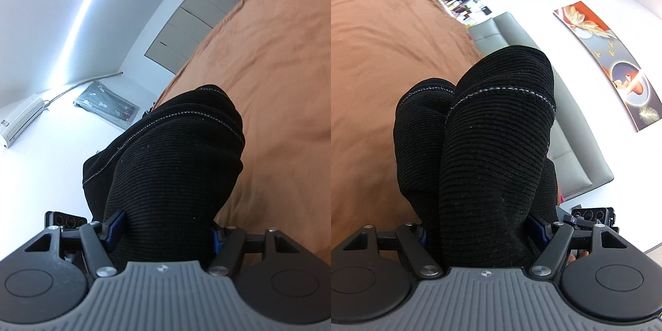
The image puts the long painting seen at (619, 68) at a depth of 1.39 m.
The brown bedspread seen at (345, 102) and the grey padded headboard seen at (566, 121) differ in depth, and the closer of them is the brown bedspread.
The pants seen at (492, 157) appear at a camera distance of 0.10 m.
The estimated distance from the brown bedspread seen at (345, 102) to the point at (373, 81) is 0.09 m.
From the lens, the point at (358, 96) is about 0.23 m away.
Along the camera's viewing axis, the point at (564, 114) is 1.52 m out.
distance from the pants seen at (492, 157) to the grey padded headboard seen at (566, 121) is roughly 1.56 m
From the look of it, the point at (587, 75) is 1.52 m from the camera.
